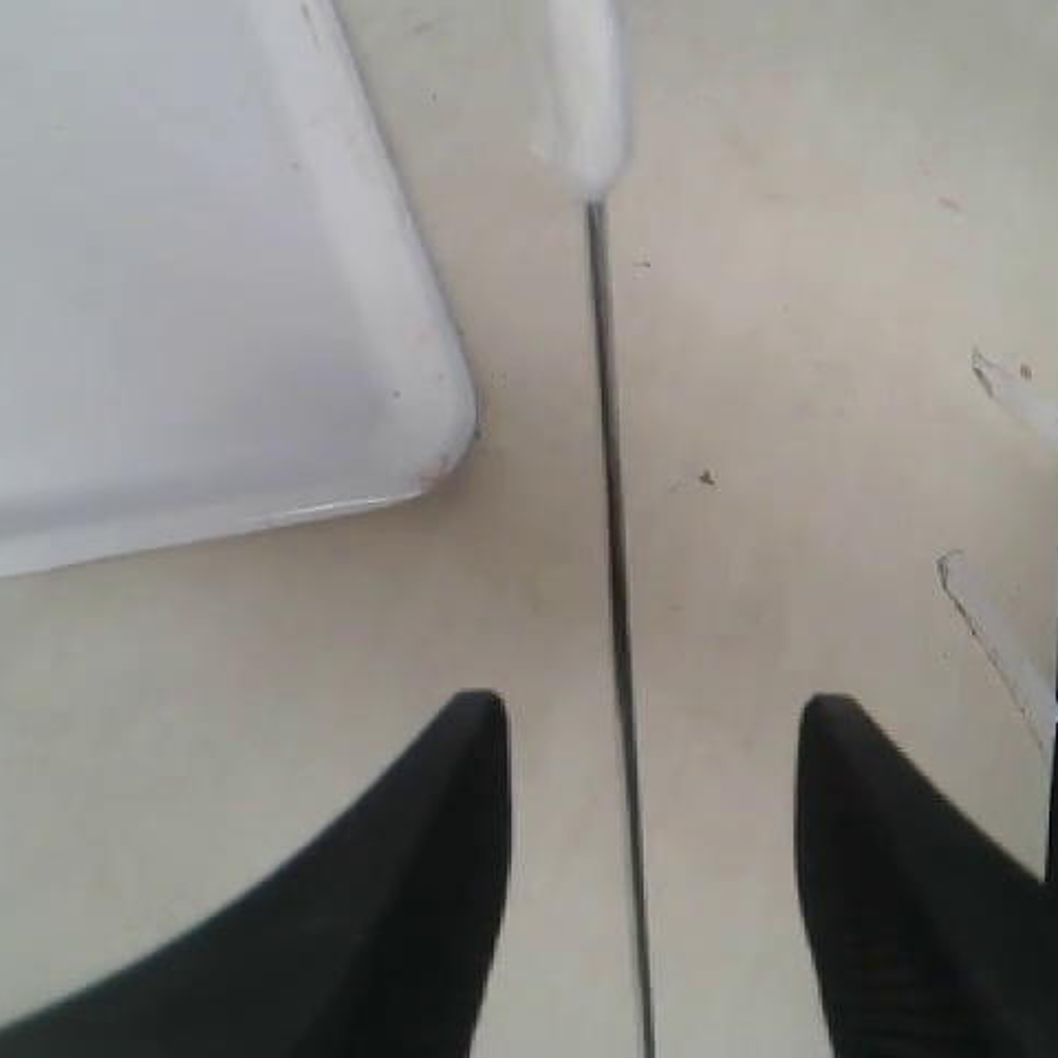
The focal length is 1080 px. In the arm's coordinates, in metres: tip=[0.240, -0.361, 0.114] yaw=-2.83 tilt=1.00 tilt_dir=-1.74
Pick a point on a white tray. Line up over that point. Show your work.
White tray: pixel (201, 342)
Where the gripper would land: (281, 885)
Gap right in the image ≈ -0.035 m
Gap up in the image ≈ 0.110 m
Image right, in the arm's axes = (cos(yaw), sin(yaw)) = (cos(-2.83), sin(-2.83)) = (-0.952, -0.307)
Image up, in the arm's axes = (-sin(yaw), cos(yaw)) = (0.307, -0.952)
Move = gap right × image right + gap up × image up = -0.035 × (-0.952, -0.307) + 0.110 × (0.307, -0.952) = (0.067, -0.094) m
Goal = tip + move = (0.240, -0.361) + (0.067, -0.094) = (0.307, -0.455) m
Distance to move = √(0.067² + (-0.094)²) = 0.115 m
Already lined up (within 0.02 m)? 0.115 ≥ 0.02, so no
